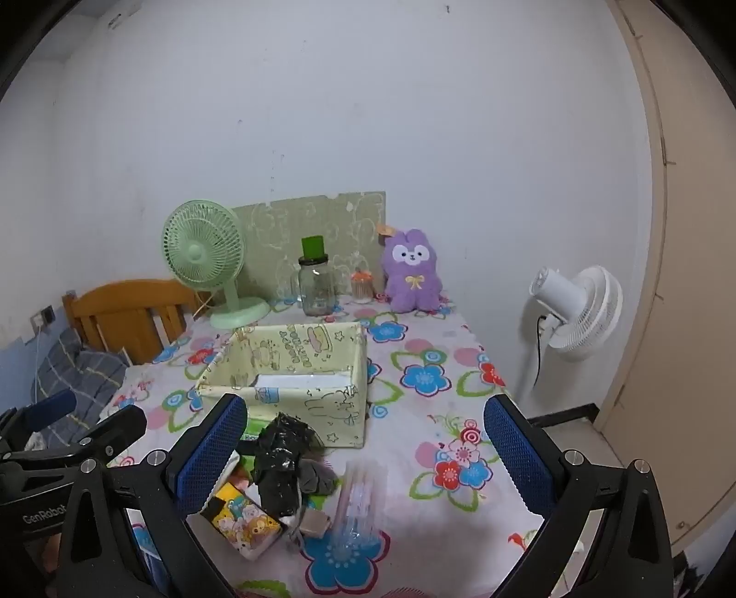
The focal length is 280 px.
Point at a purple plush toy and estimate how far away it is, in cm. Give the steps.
Location: (410, 258)
Edge pixels: (386, 275), (435, 268)
Size in pixels = √((435 − 386)² + (275 − 268)²) = 49 px
True size ≈ 12.0 cm
Distance from the camera = focal length × true size ÷ size in pixels = 280 × 12.0 ÷ 49 = 68.6 cm
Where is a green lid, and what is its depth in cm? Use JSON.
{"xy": [313, 245], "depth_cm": 61.9}
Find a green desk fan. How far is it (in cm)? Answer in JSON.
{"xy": [203, 239], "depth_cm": 51.0}
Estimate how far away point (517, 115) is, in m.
0.570
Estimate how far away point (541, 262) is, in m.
0.749
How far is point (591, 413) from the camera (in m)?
1.035
